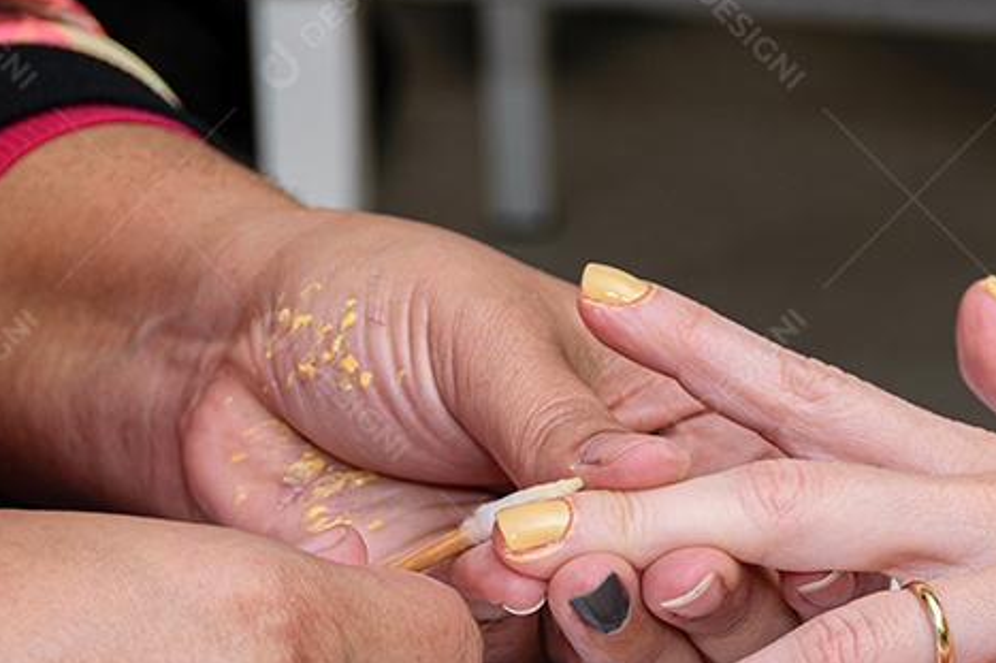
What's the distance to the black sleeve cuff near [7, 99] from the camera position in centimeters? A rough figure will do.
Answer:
78
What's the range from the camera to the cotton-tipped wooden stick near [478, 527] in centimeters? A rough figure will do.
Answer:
71
